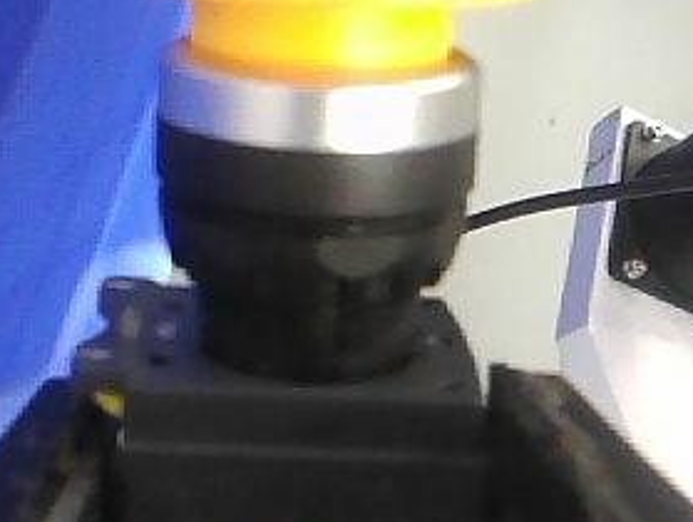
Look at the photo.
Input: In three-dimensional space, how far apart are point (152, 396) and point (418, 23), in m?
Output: 0.039 m
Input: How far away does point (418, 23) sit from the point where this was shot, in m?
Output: 0.100 m
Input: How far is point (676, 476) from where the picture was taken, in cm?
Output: 47.9 cm
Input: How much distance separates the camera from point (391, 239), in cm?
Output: 10.4 cm
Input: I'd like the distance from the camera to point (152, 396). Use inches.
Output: 4.2 in
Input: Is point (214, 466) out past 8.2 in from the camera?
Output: no
